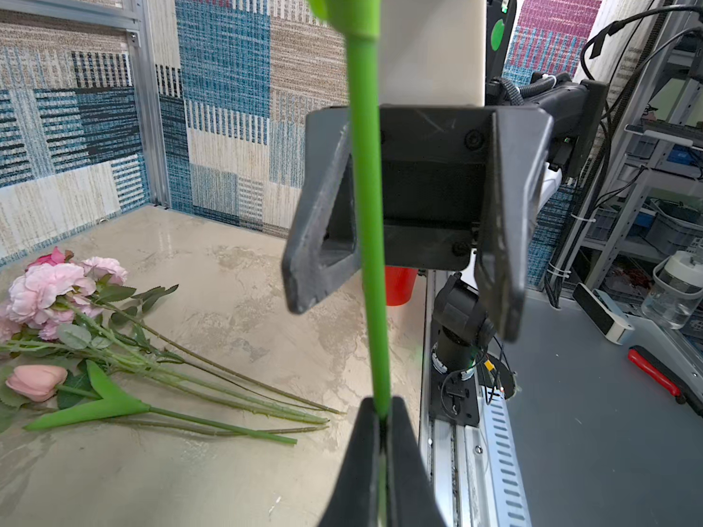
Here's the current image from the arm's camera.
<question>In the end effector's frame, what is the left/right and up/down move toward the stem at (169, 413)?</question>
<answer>25.8 cm to the left / 26.1 cm down</answer>
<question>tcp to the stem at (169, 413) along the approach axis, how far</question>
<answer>18.6 cm</answer>
